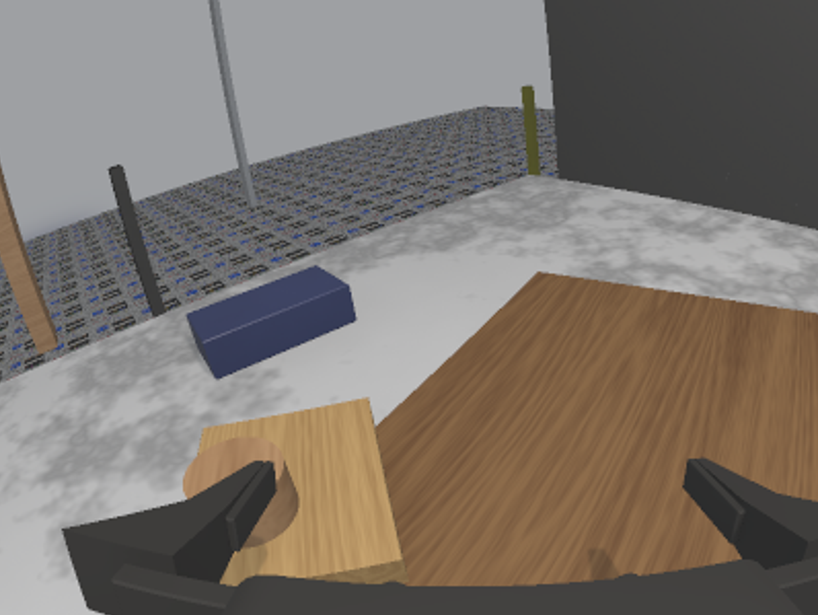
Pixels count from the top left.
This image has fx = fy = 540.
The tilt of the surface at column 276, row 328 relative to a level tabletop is 89°.
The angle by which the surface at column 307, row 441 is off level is 0°.
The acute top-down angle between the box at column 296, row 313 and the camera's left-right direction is 34°.
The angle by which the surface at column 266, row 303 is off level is 1°.
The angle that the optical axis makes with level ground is 27°.
